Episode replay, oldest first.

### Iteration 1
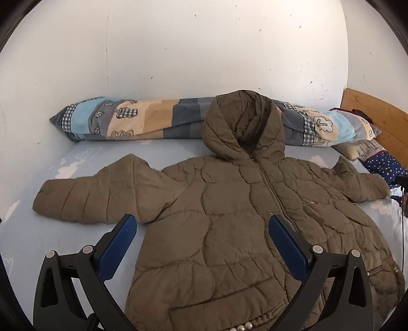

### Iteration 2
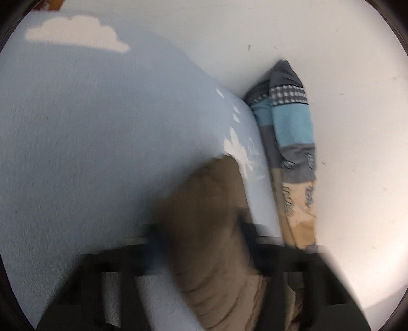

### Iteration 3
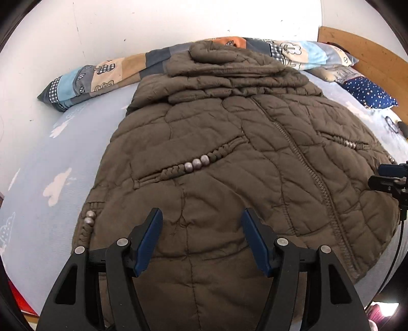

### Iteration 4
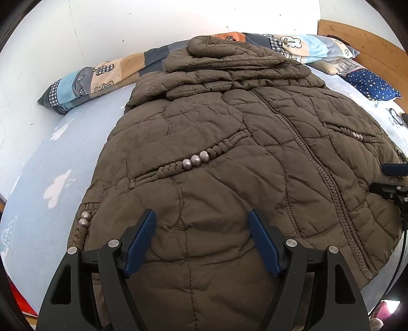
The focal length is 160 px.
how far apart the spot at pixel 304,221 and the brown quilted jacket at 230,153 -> Around 8.8 cm.
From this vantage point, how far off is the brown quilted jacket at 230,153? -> Around 14.4 cm.
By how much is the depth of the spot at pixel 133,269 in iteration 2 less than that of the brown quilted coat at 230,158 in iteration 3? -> 10.0 cm.
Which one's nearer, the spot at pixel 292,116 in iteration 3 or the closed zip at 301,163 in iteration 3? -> The closed zip at 301,163 in iteration 3.
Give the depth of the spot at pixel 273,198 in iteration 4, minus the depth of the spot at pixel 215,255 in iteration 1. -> -7.9 cm.
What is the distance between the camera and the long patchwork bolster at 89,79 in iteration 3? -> Around 46.2 cm.
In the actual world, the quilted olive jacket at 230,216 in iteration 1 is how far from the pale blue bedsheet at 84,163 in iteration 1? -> Around 52.3 cm.
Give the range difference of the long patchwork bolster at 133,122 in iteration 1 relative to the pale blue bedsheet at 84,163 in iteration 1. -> Around 10.5 cm.
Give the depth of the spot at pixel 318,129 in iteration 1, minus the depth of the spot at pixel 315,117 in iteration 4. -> 36.1 cm.
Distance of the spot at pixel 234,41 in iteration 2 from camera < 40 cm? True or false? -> True.
